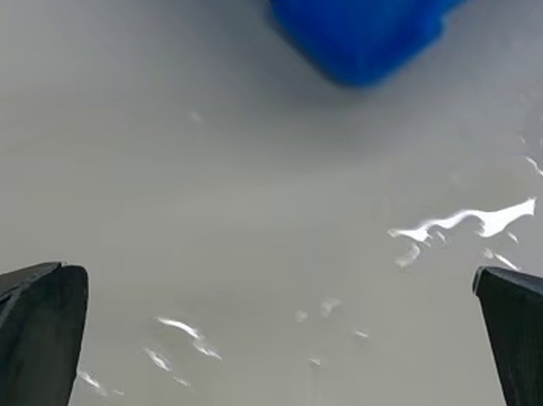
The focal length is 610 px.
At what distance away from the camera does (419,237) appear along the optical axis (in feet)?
0.65

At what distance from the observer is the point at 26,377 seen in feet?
0.23

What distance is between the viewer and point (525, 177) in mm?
218

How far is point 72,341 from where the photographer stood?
0.296 feet

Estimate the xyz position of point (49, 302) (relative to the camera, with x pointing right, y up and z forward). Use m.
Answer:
(-0.029, -0.013, 0.078)

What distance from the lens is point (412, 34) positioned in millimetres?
207

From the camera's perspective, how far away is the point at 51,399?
0.08 metres

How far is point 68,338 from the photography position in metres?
0.09

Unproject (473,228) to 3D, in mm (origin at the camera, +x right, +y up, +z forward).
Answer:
(68, -9, 204)

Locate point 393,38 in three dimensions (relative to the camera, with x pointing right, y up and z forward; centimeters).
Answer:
(4.1, 5.5, 20.8)

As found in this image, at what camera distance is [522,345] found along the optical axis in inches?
3.26

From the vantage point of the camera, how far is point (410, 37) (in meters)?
0.21
